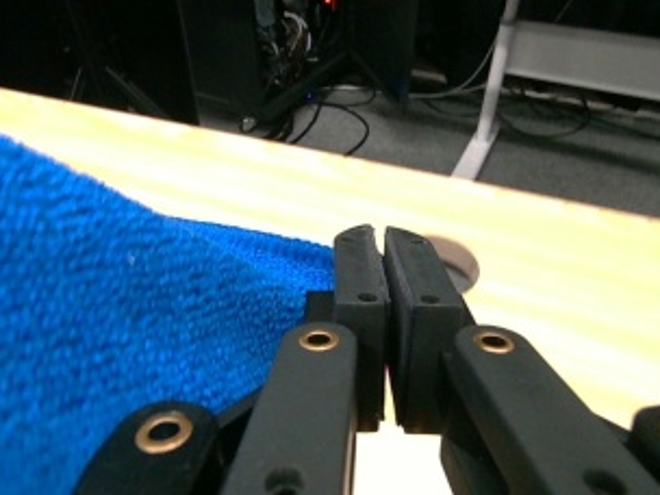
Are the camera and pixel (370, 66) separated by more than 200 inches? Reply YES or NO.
NO
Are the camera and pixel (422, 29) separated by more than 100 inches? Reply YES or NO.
NO
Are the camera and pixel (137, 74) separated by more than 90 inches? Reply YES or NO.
NO
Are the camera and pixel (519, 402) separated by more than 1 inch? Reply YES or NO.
YES
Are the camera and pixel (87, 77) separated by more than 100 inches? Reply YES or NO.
NO
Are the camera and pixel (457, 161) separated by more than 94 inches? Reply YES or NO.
NO
